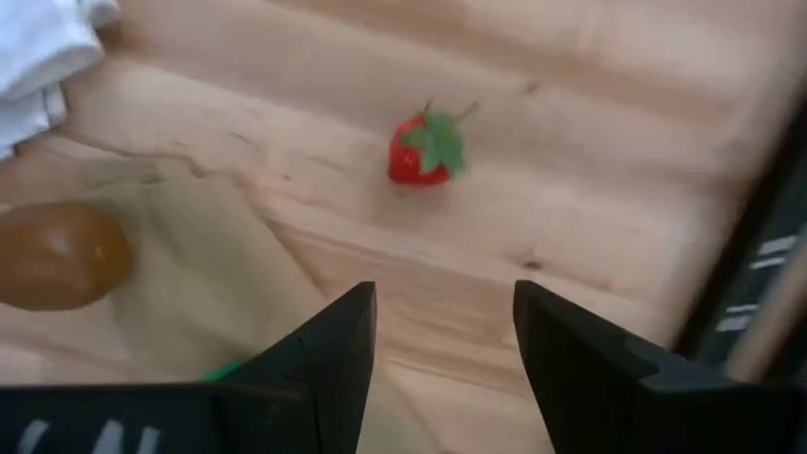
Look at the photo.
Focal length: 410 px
the strawberry at column 424, row 149 vertical alignment error from the gripper axis, hand camera = 2.5 centimeters up
TCP lateral offset to the strawberry at column 424, row 149 = 0.5 centimeters to the left
fingers to the strawberry at column 424, row 149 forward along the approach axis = 8.0 centimeters
